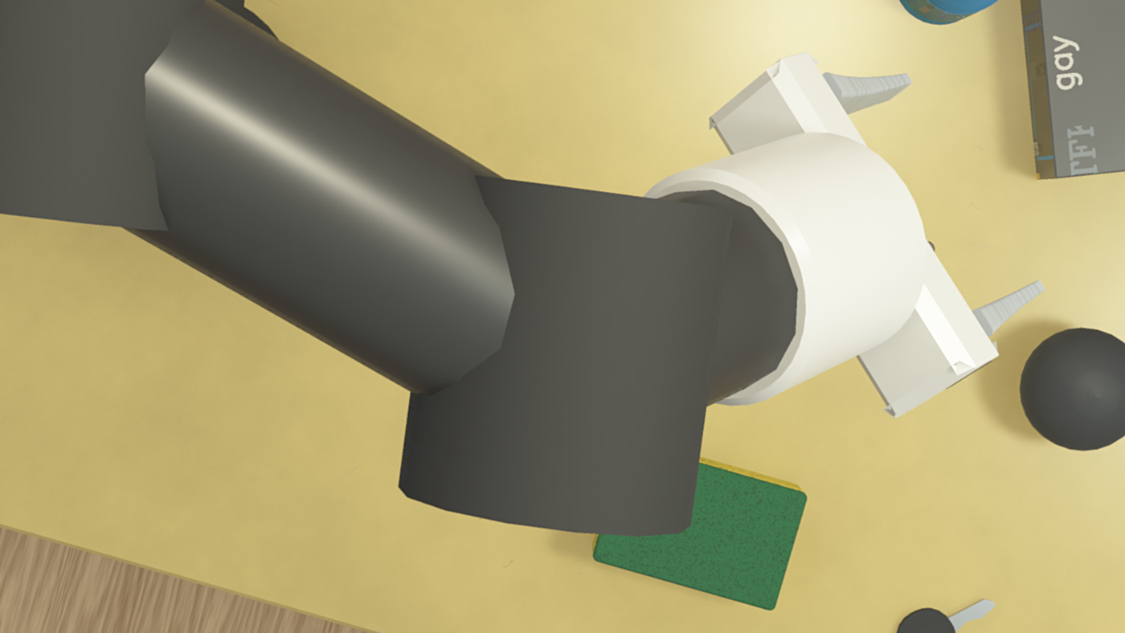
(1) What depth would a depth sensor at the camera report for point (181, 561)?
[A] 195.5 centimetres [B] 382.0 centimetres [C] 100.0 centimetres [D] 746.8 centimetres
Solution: [C]
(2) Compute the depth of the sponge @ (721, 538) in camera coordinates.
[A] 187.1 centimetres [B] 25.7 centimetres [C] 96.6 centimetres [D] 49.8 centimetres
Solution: [C]
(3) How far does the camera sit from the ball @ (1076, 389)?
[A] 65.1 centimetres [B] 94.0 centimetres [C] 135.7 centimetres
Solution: [B]
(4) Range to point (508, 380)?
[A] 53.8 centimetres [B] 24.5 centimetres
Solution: [A]
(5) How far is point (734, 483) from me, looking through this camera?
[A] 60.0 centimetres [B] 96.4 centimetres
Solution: [B]
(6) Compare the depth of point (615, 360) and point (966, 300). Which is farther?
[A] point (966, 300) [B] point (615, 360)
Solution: [A]
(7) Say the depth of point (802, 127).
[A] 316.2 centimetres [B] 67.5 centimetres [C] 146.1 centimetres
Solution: [B]
